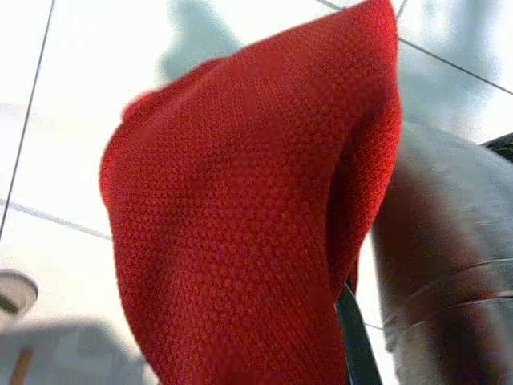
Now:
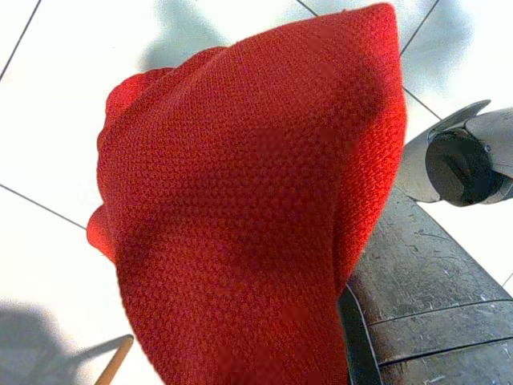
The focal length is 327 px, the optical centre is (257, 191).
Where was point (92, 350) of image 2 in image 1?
hidden
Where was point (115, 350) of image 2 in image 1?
hidden
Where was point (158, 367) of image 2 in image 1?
on the gripper
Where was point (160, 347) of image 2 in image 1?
on the gripper
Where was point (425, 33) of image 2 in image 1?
out of view
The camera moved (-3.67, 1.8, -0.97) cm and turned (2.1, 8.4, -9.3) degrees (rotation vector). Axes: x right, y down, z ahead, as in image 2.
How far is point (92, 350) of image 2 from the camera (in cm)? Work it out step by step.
Match in image 1: hidden, so can't triangulate
Depth ~ 68.3 cm
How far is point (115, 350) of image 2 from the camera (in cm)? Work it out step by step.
Match in image 1: hidden, so can't triangulate
Depth ~ 68.8 cm
